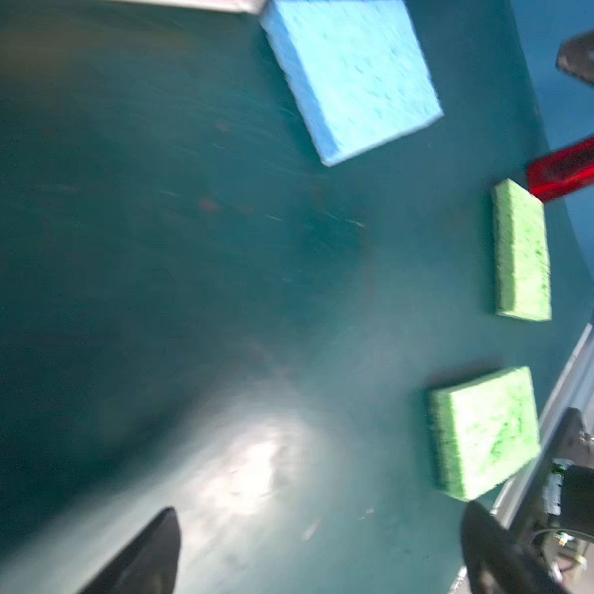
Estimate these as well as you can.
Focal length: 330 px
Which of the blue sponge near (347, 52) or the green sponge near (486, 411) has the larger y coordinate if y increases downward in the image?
the green sponge
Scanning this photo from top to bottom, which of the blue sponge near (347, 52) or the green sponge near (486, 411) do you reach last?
the green sponge
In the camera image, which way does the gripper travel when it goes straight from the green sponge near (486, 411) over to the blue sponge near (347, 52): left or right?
left
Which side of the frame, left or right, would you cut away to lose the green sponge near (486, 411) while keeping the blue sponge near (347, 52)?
right
